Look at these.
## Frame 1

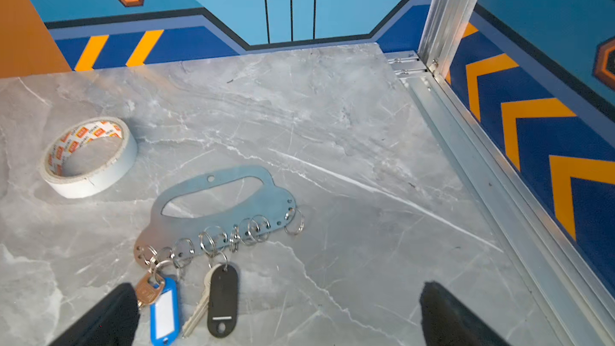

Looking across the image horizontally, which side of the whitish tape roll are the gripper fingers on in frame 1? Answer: Right.
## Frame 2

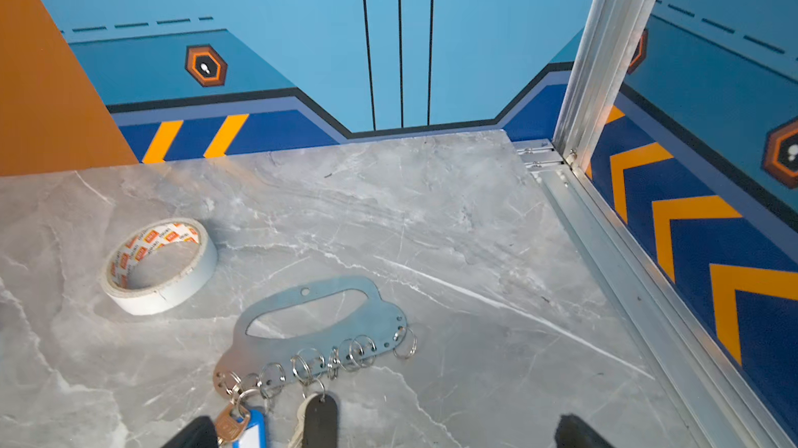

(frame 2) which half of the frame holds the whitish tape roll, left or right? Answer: Left.
